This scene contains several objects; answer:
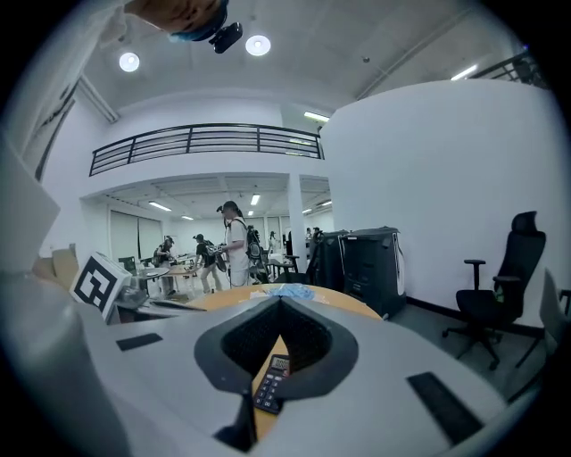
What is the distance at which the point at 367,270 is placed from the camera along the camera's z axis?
123.3 centimetres

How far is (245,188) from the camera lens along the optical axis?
3.393 m

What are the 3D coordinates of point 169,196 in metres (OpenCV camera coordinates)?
(-3.040, -0.855, 2.877)

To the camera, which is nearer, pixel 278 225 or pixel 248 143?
pixel 248 143

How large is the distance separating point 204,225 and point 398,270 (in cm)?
586.6

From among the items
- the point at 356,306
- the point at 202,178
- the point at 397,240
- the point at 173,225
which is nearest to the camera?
the point at 356,306

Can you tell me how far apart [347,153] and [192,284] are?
389.9 cm

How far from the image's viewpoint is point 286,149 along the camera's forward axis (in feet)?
8.802

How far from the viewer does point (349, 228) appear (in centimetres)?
228.1

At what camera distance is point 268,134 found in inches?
98.96

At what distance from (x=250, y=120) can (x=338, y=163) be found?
2155 mm

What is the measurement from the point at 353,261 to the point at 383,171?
4.294 feet

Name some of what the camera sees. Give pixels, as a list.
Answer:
- calculator [271,381]

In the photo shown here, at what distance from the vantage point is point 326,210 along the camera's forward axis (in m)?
5.456

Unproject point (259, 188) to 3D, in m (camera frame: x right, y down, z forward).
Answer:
(-0.704, -1.092, 3.524)

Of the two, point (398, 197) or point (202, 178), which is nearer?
point (398, 197)

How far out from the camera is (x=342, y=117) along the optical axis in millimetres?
2065

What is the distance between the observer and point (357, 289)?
1.331 meters
